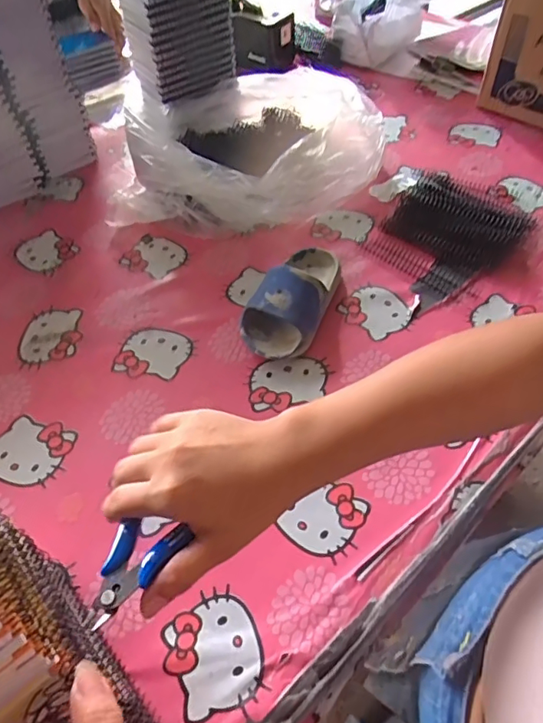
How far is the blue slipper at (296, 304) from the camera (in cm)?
59.9
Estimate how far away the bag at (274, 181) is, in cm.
75.1
